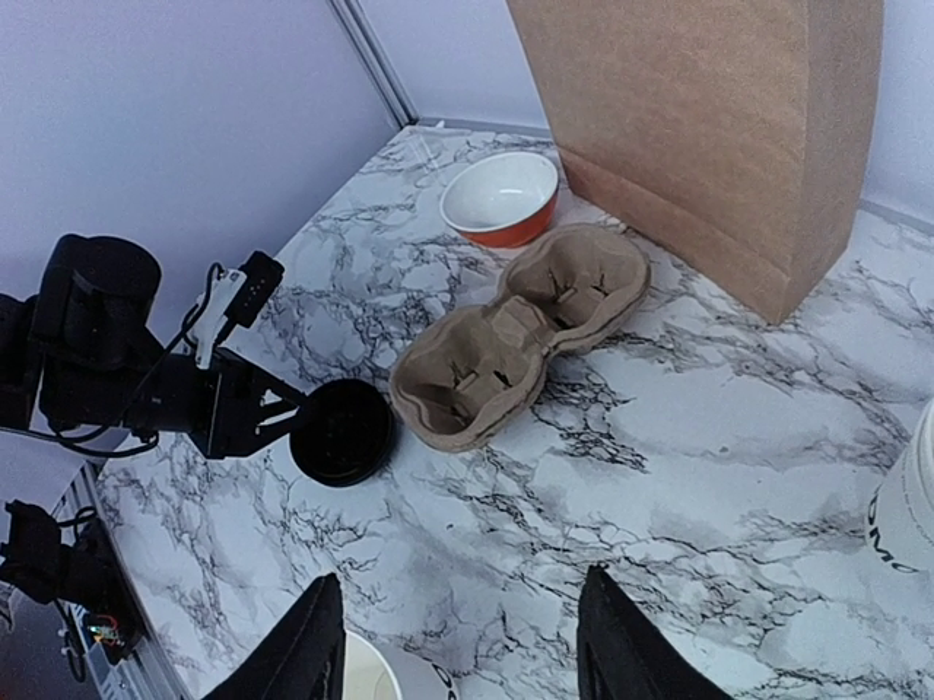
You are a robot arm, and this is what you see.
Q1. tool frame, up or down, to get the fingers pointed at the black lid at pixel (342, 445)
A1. down

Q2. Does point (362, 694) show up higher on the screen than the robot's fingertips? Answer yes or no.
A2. no

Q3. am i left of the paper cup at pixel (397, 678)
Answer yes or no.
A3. no

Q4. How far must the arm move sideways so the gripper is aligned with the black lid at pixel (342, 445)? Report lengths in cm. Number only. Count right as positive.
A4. -9.3

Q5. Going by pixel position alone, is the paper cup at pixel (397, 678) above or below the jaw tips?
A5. below

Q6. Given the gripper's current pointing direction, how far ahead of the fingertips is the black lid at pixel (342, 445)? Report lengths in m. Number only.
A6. 0.269

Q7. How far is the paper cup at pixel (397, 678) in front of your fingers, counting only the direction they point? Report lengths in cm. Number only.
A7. 5.2

